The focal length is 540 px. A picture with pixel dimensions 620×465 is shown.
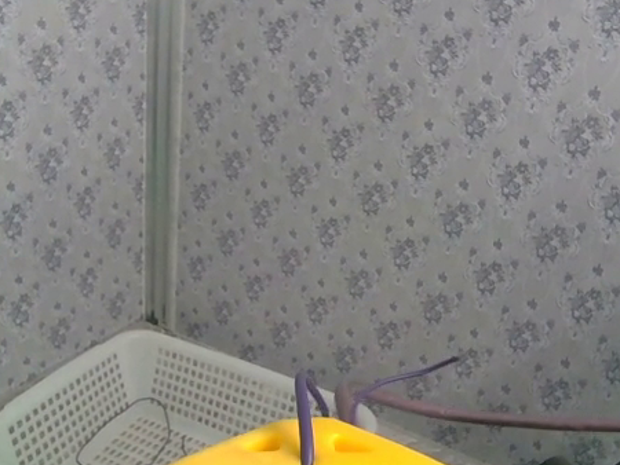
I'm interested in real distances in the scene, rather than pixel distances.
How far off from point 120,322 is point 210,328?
15.3 cm

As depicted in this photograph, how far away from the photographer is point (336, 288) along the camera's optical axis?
0.810 m

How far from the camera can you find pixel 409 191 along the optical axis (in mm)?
720

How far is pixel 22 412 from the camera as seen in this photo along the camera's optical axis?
1.781 feet

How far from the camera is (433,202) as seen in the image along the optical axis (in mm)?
709

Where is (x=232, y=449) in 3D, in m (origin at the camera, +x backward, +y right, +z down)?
(-0.077, -0.011, 0.031)

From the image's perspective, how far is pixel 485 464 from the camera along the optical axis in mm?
718

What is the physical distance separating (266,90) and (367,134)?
165mm

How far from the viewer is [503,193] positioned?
667mm

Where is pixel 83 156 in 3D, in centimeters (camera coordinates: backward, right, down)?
(-75.9, -32.1, -10.8)

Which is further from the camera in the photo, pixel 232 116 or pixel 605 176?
pixel 232 116

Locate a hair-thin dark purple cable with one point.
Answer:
(303, 406)

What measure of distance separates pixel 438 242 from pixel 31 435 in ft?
1.745

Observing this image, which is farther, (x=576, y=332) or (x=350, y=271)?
(x=350, y=271)

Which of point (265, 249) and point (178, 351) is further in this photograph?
point (265, 249)

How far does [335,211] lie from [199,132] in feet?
0.842

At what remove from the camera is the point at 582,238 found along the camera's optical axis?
25.15 inches

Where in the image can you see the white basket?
(72, 398)

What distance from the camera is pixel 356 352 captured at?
0.823 metres
